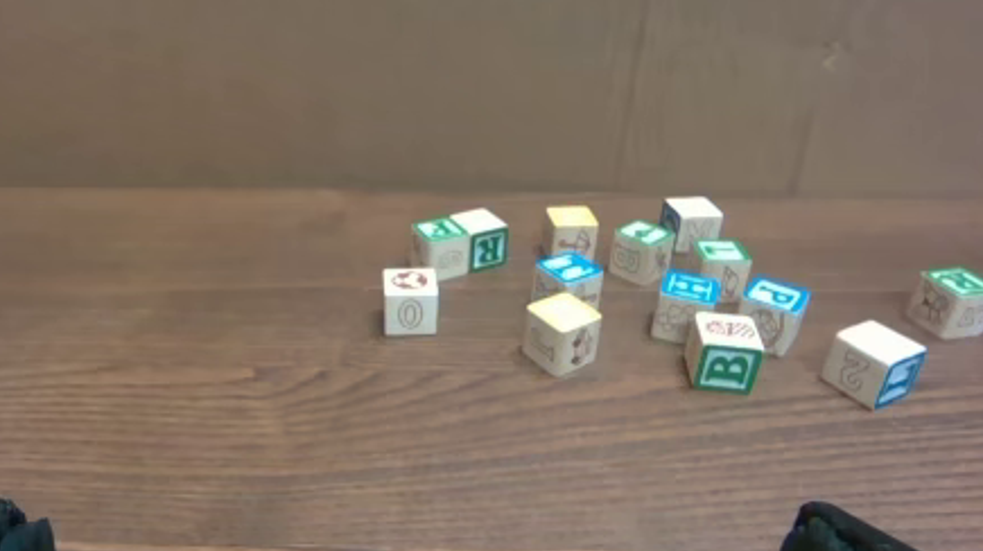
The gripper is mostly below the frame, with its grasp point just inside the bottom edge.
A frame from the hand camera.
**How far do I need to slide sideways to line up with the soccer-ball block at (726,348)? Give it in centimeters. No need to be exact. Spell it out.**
right: seventeen centimetres

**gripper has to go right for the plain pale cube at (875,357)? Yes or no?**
yes

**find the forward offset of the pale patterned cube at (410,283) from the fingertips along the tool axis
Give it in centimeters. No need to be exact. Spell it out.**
thirty-one centimetres

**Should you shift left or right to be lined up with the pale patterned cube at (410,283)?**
right

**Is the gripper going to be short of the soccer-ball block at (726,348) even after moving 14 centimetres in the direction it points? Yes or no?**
yes

